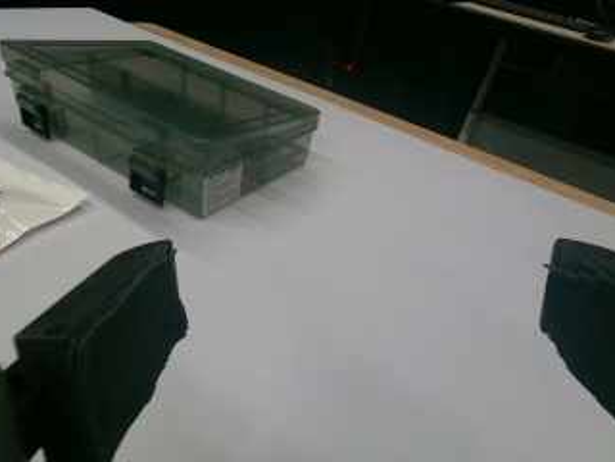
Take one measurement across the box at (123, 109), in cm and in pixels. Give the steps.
Actual size ≈ 21.4 cm
Edge pixels: (5, 61), (282, 174)
Size in the image = sqrt((282 - 5)^2 + (174 - 61)^2) = 299 px
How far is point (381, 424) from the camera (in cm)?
17.7
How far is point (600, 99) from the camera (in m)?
1.56
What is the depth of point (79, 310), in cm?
6.3
